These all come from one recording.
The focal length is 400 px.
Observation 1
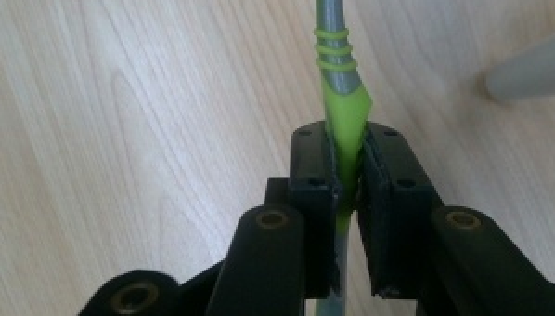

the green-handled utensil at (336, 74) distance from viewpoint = 9 centimeters.
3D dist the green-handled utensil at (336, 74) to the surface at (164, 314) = 6 centimeters.
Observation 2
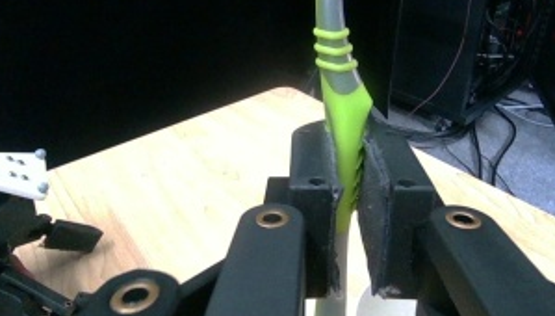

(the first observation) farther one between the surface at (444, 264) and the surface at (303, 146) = The surface at (303, 146).
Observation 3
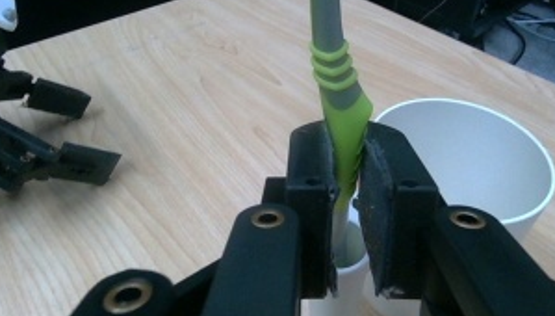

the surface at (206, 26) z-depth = 46 centimeters.
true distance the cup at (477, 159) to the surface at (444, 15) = 155 centimeters.
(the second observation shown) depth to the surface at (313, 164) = 8 centimeters.
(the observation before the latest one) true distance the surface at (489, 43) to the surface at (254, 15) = 111 centimeters.
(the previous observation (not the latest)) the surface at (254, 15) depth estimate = 100 centimeters.
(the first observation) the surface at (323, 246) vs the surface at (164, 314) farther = The surface at (323, 246).
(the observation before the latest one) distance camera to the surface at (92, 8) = 76 centimeters.
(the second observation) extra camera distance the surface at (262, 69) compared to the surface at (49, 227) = 73 centimeters.
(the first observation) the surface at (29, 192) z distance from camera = 18 centimeters.
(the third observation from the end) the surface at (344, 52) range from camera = 9 centimeters.
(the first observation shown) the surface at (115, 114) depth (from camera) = 18 centimeters.
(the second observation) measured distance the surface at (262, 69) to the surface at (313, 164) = 102 centimeters.
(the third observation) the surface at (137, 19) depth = 48 centimeters.
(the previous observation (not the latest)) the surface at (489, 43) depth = 160 centimeters.
